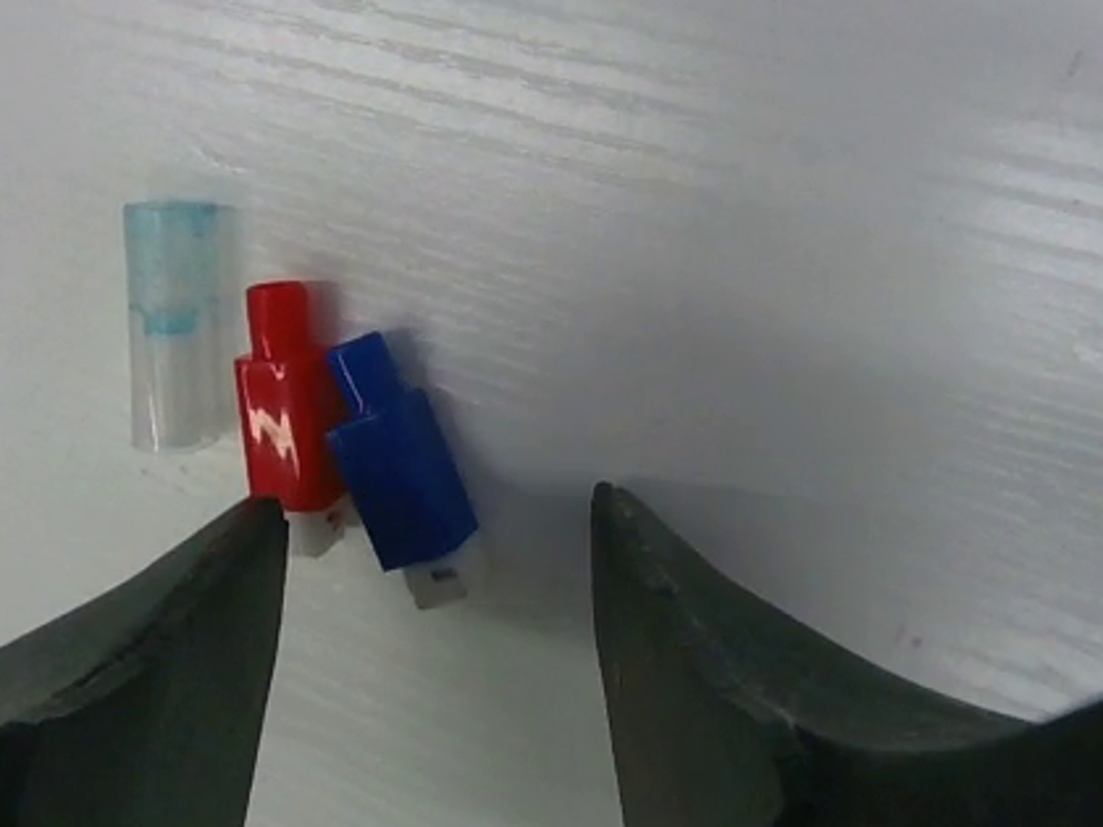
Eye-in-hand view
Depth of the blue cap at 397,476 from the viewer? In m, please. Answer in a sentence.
The depth of the blue cap at 397,476 is 0.149 m.
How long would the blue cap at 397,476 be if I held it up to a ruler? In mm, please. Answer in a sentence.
Measured end to end, the blue cap at 397,476 is approximately 34 mm.
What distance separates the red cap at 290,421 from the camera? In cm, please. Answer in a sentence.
The estimated depth of the red cap at 290,421 from the camera is 15.3 cm.
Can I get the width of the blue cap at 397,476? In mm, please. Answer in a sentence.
The span of the blue cap at 397,476 from edge to edge is 16 mm.
